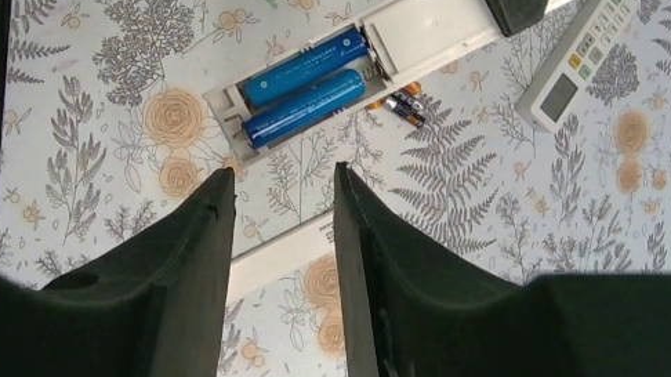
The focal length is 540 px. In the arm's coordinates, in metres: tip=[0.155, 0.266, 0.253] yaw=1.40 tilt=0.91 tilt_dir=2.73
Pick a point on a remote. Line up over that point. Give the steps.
Remote: at (566, 72)
Going straight down, the gripper lands at: (255, 167)
Offset right in the picture ≈ 0.309 m
Offset up in the picture ≈ 0.052 m
Picture right, in the arm's axes = (cos(yaw), sin(yaw)) = (cos(1.40), sin(1.40)) = (0.170, 0.985)
Picture up, in the arm's axes = (-sin(yaw), cos(yaw)) = (-0.985, 0.170)
Move = offset right × picture right + offset up × picture up = 0.309 × (0.170, 0.985) + 0.052 × (-0.985, 0.170) = (0.001, 0.313) m
Target = tip + move = (0.155, 0.266) + (0.001, 0.313) = (0.156, 0.579) m
Distance to move = √(0.001² + 0.313²) = 0.313 m
Lined up to begin with (within 0.02 m)? 0.313 ≥ 0.02, so no
